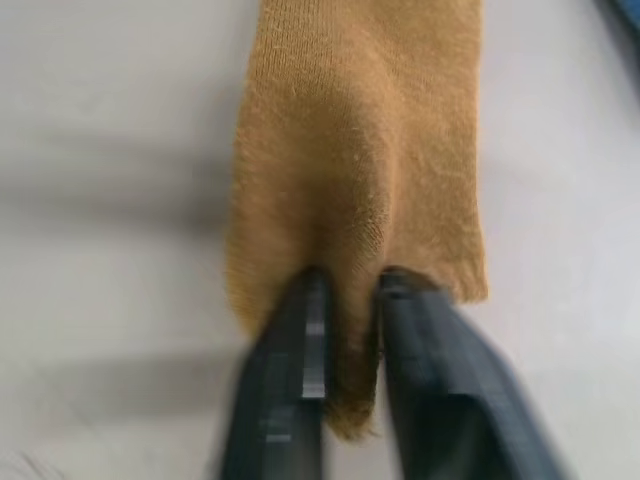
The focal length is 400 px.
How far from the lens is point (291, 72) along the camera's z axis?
0.095 m

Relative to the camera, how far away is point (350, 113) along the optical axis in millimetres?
96

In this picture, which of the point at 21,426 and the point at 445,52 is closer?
the point at 21,426

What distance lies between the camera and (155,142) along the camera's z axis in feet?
0.317

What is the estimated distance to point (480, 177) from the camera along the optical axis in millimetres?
133

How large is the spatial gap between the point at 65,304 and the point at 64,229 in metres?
0.017

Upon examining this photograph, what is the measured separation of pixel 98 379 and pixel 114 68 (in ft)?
0.240

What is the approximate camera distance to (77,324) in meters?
0.086

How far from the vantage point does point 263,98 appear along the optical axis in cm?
9.4

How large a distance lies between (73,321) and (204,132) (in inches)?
2.10

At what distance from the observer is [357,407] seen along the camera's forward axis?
0.278 ft

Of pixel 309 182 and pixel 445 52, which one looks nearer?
pixel 309 182

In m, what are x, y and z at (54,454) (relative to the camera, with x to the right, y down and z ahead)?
(-0.054, 0.045, 0.082)

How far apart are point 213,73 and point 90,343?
2.81 inches

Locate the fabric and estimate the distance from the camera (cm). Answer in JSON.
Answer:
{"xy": [360, 131], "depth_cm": 9.6}

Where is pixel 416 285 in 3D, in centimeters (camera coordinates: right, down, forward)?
(2.1, 0.9, 8.0)

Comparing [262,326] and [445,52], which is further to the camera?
[445,52]

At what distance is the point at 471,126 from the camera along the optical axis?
120 millimetres
